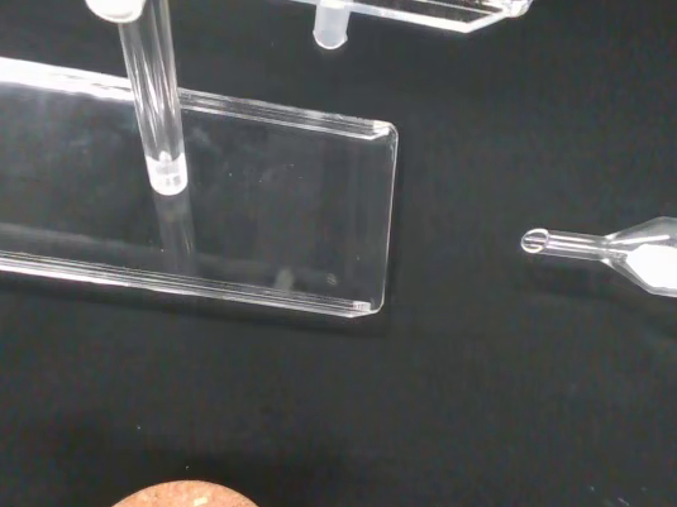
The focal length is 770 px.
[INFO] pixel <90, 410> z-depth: 301 millimeters
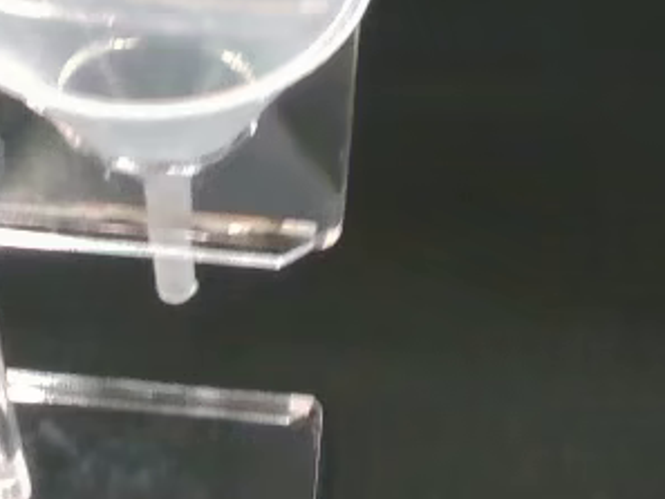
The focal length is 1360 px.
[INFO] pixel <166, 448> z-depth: 449 millimeters
